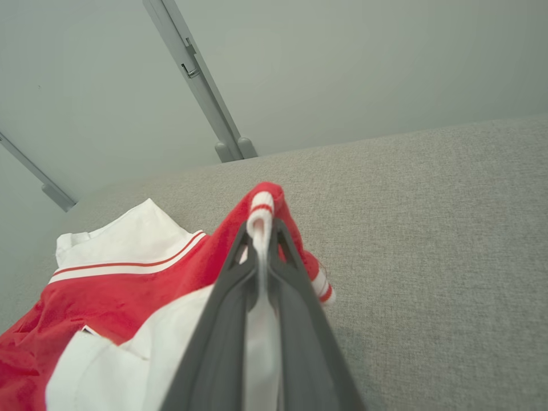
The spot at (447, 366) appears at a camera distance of 15.2 cm.
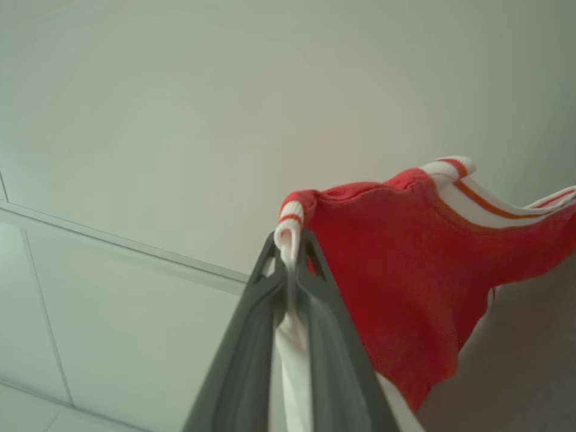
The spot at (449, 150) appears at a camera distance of 47.2 cm.
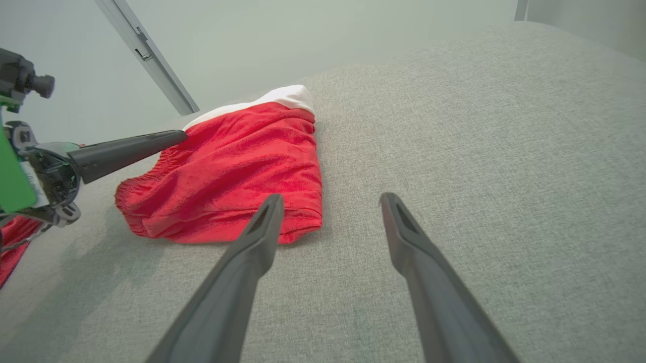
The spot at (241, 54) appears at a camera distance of 64.9 cm.
